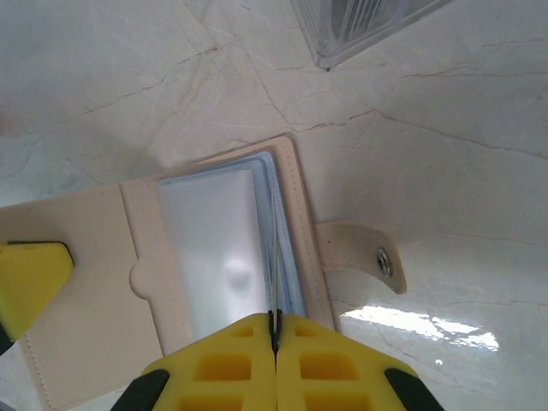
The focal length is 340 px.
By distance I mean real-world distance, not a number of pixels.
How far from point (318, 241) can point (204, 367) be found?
0.093 metres

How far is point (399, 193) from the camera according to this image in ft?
0.443

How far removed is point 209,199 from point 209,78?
61mm

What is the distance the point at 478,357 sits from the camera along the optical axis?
13.0 centimetres

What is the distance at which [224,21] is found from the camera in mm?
158

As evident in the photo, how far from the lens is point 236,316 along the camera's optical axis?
160 millimetres

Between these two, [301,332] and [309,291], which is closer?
[301,332]

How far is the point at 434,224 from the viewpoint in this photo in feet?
0.429

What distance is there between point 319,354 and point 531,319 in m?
0.099

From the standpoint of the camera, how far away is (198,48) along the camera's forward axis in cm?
16.7

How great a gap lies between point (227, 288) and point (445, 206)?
10.2 cm

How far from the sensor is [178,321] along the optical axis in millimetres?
180

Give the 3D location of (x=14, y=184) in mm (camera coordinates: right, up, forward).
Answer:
(-194, 17, 254)

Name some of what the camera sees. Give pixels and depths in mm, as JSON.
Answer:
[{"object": "sleeves", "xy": [214, 247], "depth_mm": 162}, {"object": "snap strap", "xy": [367, 257], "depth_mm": 144}]

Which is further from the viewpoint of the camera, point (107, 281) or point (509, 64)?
point (107, 281)

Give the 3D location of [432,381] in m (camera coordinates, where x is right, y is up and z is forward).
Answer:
(0.068, -0.073, 0.139)

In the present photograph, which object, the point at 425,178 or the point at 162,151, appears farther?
the point at 162,151

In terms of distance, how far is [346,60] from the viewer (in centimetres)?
13.7
